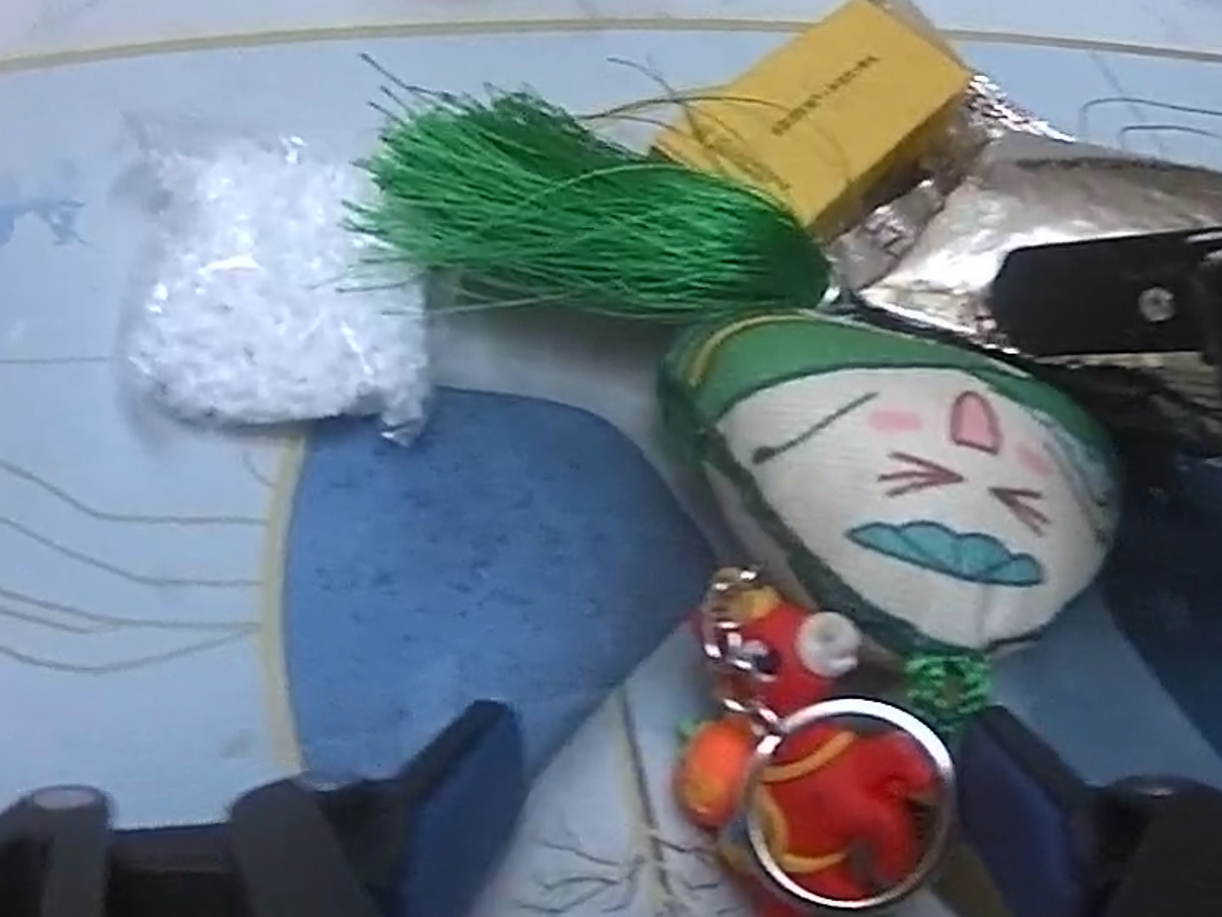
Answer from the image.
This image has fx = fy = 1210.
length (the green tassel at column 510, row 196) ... 7.0 cm
